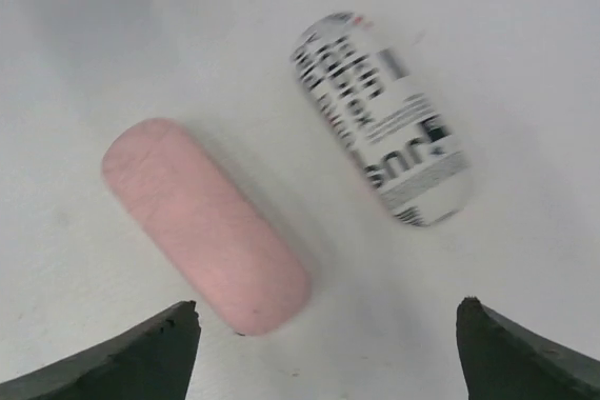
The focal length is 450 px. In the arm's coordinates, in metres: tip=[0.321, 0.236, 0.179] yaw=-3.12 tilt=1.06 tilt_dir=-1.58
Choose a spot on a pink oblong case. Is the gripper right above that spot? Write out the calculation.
Pink oblong case: pixel (219, 242)
Spot straight below the gripper: (305, 317)
Offset right in the image ≈ -0.054 m
Offset up in the image ≈ 0.045 m
Image right, in the arm's axes = (cos(yaw), sin(yaw)) = (cos(-3.12), sin(-3.12)) = (-1.000, -0.022)
Image up, in the arm's axes = (-sin(yaw), cos(yaw)) = (0.022, -1.000)
Move = offset right * image right + offset up * image up = -0.054 * (-1.000, -0.022) + 0.045 * (0.022, -1.000) = (0.055, -0.044) m
New position = tip + move = (0.321, 0.236) + (0.055, -0.044) = (0.376, 0.192) m
Length of the move = sqrt(0.055^2 + (-0.044)^2) = 0.070 m
Lined up (within 0.02 m)? 0.070 >= 0.02, so no
